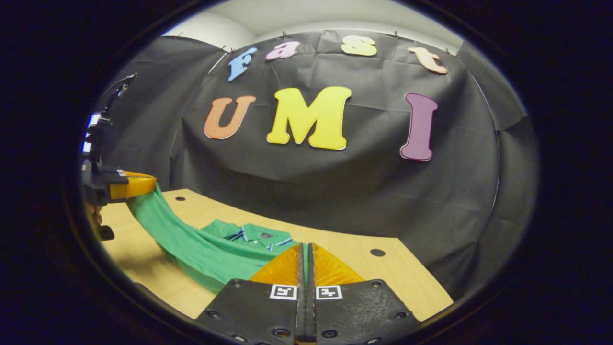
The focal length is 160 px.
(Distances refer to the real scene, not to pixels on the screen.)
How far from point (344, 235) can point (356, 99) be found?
60.9 cm

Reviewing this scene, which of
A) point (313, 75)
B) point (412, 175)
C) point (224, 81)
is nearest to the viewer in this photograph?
point (412, 175)

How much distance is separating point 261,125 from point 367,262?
28.80 inches

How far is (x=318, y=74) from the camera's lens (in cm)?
56.9

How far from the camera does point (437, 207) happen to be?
441 mm

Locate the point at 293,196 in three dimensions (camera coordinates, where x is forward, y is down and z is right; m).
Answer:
(0.620, 0.092, -0.059)

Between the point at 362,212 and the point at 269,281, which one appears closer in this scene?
the point at 269,281

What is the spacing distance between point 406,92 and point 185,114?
4.233 feet

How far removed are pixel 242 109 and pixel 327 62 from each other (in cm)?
52.0

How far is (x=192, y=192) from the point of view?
698mm

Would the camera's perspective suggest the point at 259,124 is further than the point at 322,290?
Yes

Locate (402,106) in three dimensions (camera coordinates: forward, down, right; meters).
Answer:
(0.462, -0.316, 0.374)

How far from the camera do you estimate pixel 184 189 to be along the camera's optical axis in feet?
2.29

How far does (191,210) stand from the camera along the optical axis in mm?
489

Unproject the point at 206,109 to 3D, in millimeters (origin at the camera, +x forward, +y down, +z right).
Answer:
(716, -475, -633)

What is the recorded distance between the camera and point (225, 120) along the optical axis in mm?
691

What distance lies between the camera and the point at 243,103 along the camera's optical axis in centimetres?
68.7

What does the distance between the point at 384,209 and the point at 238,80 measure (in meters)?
1.12

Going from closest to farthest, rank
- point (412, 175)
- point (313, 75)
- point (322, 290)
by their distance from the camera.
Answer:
point (322, 290) → point (412, 175) → point (313, 75)

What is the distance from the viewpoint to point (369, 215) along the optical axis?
552 millimetres

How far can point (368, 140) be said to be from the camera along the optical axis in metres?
0.52

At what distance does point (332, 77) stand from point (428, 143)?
52.0 cm
